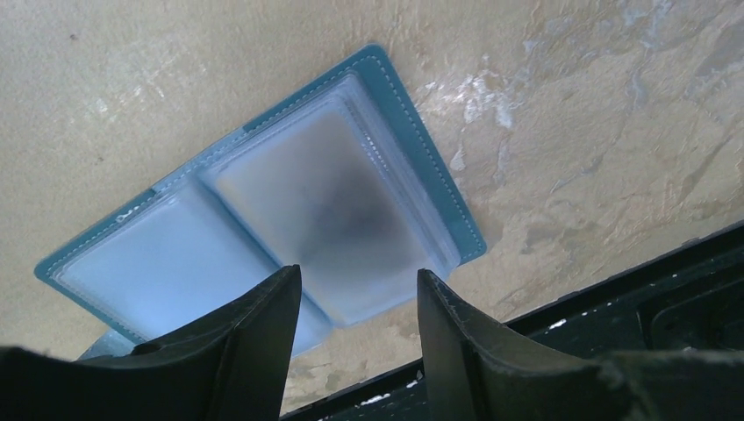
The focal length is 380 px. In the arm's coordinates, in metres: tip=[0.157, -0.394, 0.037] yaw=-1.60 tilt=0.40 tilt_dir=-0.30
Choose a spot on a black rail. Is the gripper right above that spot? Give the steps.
Black rail: pixel (614, 290)
Where the gripper would land: (355, 255)
Offset right in the image ≈ 0.143 m
Offset up in the image ≈ -0.041 m
Image right, in the arm's axes = (cos(yaw), sin(yaw)) = (cos(-1.60), sin(-1.60)) = (-0.029, -1.000)
Image up, in the arm's axes = (-sin(yaw), cos(yaw)) = (1.000, -0.029)
Move = offset right · image right + offset up · image up = 0.143 · (-0.029, -1.000) + (-0.041) · (1.000, -0.029) = (-0.045, -0.142) m
Target = tip + move = (0.157, -0.394) + (-0.045, -0.142) = (0.112, -0.536) m
Length of the move = √((-0.045)² + (-0.142)²) = 0.149 m
Lined up (within 0.02 m)? 0.149 ≥ 0.02, so no
